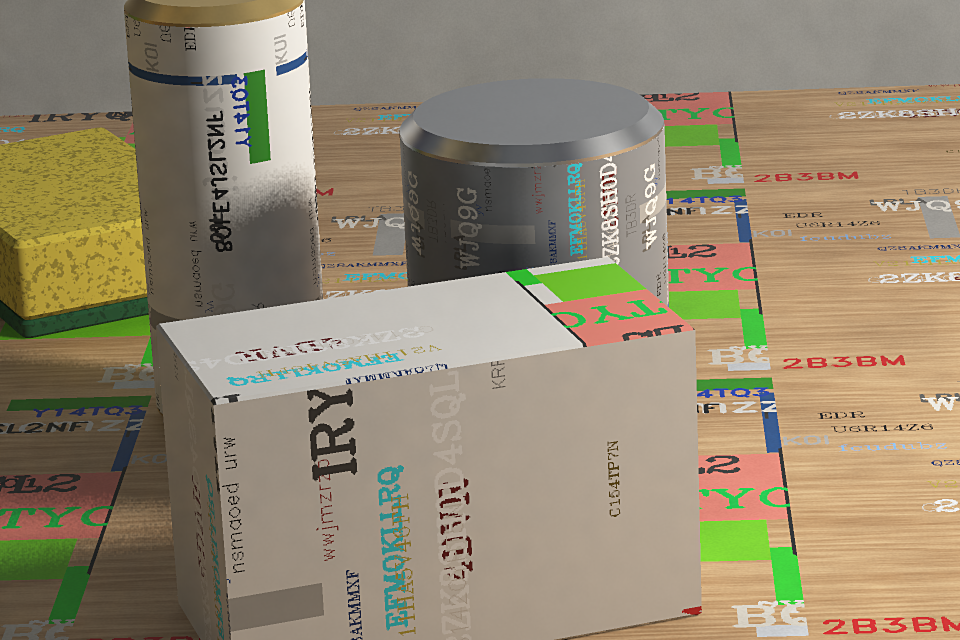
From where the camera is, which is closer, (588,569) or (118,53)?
(588,569)

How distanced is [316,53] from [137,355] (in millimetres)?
488

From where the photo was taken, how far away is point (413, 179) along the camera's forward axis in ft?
3.020

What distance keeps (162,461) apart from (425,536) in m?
0.171

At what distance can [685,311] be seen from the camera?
1095mm

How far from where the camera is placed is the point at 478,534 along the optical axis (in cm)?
84.5

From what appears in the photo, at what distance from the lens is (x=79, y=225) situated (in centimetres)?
110.0

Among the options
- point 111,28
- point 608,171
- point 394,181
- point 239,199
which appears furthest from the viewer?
point 111,28

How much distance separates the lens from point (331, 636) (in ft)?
2.758

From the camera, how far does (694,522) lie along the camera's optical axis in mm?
864

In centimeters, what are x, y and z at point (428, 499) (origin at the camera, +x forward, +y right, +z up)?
(83.7, -1.3, -4.5)

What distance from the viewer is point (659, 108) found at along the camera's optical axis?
1.318 m

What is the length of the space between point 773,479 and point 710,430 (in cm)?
4.3

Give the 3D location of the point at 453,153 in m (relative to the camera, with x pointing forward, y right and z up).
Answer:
(0.905, -0.007, 0.045)

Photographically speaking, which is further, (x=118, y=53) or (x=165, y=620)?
(x=118, y=53)

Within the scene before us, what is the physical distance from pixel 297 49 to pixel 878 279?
0.794ft

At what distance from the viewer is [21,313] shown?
3.590 ft
